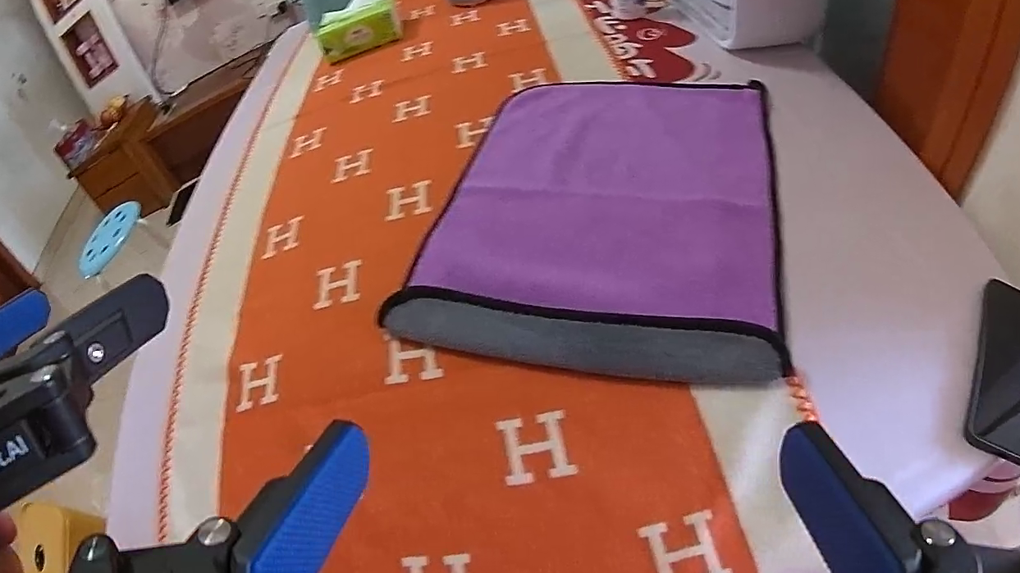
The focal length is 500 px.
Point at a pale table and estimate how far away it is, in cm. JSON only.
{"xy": [885, 175], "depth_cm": 42.1}
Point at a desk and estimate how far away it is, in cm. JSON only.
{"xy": [885, 225], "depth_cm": 38.6}
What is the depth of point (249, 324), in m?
0.406
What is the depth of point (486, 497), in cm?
29.6
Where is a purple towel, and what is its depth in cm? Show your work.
Position in the image: (615, 208)
Edges: (427, 232), (779, 234)
Span in pixels = √((779 - 427)² + (234 - 232)²) = 352 px
Actual span ≈ 30.3 cm
Depth = focal length · actual span / span in pixels = 500 · 30.3 / 352 = 43.0 cm
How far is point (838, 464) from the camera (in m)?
0.088
